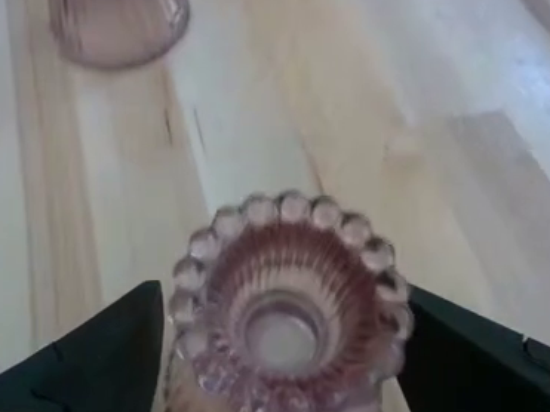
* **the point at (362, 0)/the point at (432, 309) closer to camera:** the point at (432, 309)
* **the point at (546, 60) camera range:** 23.1 cm
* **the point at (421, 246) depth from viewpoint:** 18.2 cm
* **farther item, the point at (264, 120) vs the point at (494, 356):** the point at (264, 120)
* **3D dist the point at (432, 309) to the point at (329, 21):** 18.3 cm
